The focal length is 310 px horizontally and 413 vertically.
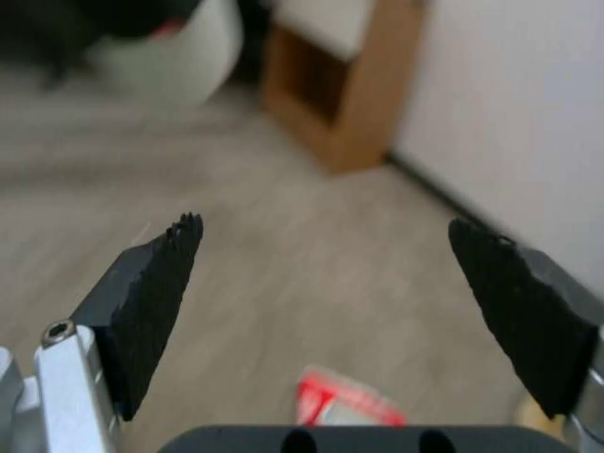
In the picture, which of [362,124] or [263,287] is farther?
[362,124]

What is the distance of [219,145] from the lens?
2.796 ft

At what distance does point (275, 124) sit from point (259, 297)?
2.196 feet

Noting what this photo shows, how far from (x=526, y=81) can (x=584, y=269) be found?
0.432 m

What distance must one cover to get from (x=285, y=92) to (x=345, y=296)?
2.581ft

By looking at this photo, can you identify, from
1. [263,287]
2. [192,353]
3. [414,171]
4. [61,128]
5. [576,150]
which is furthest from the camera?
[414,171]

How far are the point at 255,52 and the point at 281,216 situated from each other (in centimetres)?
85.3

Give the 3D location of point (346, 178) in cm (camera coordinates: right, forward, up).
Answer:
(13.6, 94.1, 11.2)

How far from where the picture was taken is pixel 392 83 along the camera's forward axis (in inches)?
38.71

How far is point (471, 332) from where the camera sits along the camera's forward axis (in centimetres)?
62.5

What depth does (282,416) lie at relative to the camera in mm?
400

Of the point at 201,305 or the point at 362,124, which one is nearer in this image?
the point at 201,305

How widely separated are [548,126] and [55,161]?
4.041 ft

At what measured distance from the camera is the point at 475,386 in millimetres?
530

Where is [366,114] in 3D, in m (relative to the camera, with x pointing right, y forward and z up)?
(0.202, 0.969, 0.266)

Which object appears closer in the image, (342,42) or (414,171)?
(342,42)

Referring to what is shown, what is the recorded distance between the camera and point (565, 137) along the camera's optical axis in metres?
0.849

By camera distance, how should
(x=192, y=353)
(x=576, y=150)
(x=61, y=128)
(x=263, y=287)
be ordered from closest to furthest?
(x=192, y=353)
(x=263, y=287)
(x=61, y=128)
(x=576, y=150)

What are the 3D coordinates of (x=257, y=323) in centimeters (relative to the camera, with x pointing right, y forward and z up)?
(-7.2, 48.8, -11.5)

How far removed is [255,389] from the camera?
0.413 meters

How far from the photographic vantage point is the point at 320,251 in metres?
0.660

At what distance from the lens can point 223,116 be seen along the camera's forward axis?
3.275 feet

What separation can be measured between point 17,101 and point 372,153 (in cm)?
97.6
